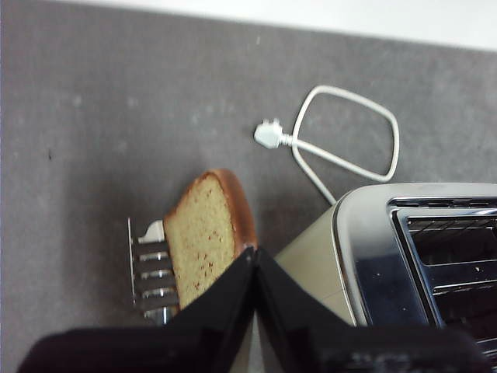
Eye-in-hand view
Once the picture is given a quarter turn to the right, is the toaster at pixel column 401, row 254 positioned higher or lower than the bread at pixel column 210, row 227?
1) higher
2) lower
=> 2) lower
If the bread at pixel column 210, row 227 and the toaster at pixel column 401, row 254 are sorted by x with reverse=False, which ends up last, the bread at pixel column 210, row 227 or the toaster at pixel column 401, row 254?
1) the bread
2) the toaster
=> 2) the toaster
